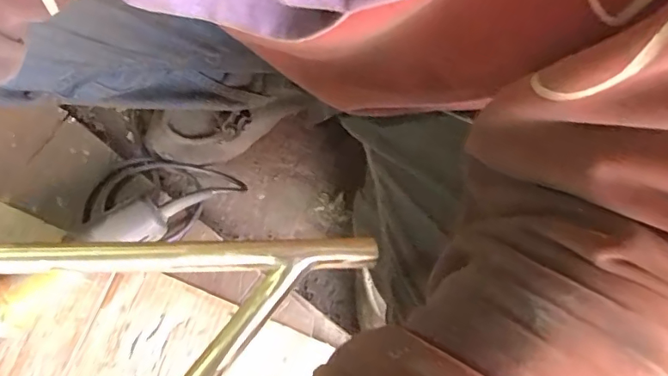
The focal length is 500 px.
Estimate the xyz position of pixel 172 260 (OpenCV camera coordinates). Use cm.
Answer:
(-8.6, 3.8, 25.5)

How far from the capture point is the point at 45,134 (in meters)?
0.58

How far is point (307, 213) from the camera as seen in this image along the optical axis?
643 millimetres

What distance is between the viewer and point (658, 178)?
205 millimetres

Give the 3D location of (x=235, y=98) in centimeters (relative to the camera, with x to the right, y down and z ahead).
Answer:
(-11.1, -9.9, 54.4)

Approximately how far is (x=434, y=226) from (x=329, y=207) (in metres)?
0.32

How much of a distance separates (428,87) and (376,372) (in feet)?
0.62

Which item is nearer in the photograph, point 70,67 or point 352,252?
point 352,252

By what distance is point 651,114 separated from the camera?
0.20 metres

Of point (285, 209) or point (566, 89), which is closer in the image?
point (566, 89)

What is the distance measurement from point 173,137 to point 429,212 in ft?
1.16

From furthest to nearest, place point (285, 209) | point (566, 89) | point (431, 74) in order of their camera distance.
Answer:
point (285, 209) → point (431, 74) → point (566, 89)

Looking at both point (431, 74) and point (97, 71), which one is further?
point (97, 71)

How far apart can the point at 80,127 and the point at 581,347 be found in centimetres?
57.7

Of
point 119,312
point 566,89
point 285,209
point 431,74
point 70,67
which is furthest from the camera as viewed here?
point 285,209

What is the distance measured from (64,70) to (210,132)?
0.810 feet

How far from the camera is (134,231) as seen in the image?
513 mm

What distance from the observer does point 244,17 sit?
0.918 feet

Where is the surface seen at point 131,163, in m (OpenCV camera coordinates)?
(-0.249, -0.031, 0.585)

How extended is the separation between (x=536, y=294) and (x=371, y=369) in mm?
75

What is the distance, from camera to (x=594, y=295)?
0.21m

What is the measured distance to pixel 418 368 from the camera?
0.703ft

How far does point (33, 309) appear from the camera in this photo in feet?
1.72
